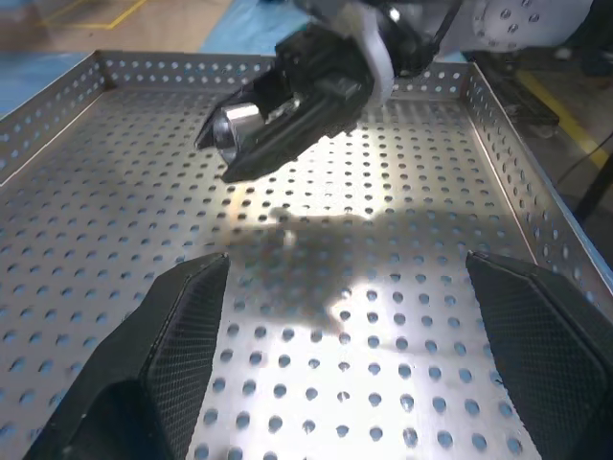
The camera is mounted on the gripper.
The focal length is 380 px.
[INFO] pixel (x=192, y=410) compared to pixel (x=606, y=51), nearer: Pixel (x=192, y=410)
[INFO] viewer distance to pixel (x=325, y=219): 26 centimetres
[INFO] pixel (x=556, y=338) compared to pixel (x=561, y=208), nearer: Pixel (x=556, y=338)
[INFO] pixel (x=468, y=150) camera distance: 32 centimetres
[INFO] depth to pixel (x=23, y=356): 19 centimetres
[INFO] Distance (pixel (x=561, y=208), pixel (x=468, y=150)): 12 centimetres
